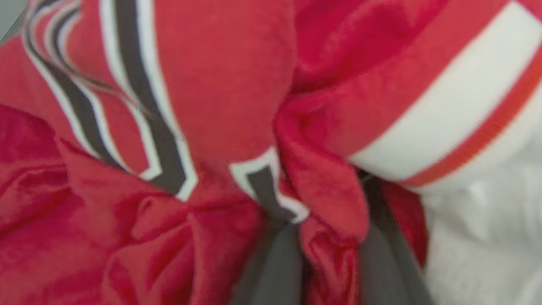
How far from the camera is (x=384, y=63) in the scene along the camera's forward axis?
0.064 metres

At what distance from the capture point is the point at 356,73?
0.220 ft

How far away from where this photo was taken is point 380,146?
0.065 meters

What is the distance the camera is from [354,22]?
2.48 inches

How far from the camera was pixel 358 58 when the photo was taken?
0.066 metres

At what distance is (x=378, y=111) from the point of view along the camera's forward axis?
2.47 inches
